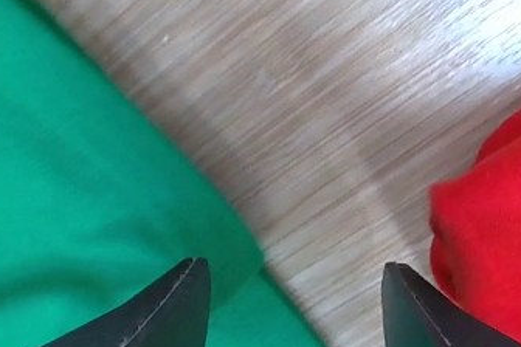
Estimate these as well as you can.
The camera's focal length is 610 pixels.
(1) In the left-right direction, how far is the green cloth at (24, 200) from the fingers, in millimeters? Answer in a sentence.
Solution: Relative to the jaws, the side-to-side position of the green cloth at (24, 200) is 75 mm left.
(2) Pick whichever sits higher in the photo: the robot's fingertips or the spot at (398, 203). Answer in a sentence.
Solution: In the photo, the spot at (398, 203) appears higher than the robot's fingertips.
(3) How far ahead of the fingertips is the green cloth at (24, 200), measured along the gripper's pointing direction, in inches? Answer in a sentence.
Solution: The approach depth from the fingertips to the green cloth at (24, 200) is about 1.1 in.
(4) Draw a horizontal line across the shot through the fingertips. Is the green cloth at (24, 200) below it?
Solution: No.
